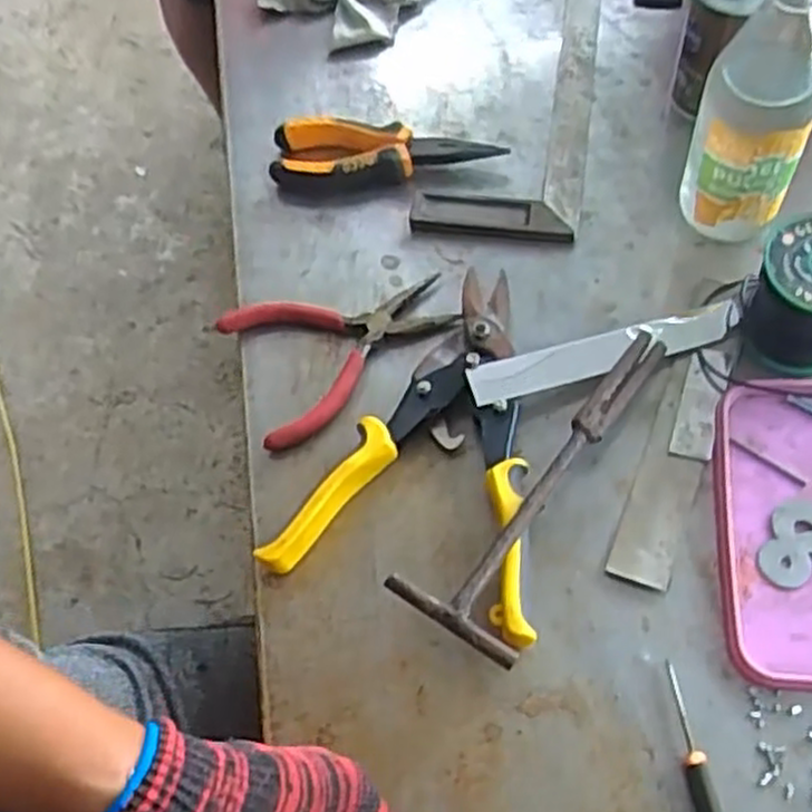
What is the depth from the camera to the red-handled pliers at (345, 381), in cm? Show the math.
Opposite edges: (214, 327), (461, 317)
Physical size across the view ≈ 15.6 cm
Size in the image = √((461 - 214)² + (327 - 317)²) = 247 px
Focal length ≈ 840 px
Depth = focal length × physical size / size in the image = 840 × 15.6 / 247 = 53.1 cm
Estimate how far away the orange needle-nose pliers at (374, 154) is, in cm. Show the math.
Opposite edges: (279, 151), (510, 151)
Physical size across the view ≈ 15.9 cm
Size in the image = 510 - 279 = 231 px
Depth = focal length × physical size / size in the image = 840 × 15.9 / 231 = 57.8 cm
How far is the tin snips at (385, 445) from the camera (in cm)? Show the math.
Opposite edges: (504, 274), (504, 639)
Physical size across the view ≈ 21.5 cm
Size in the image = 639 - 274 = 365 px
Depth = focal length × physical size / size in the image = 840 × 21.5 / 365 = 49.5 cm
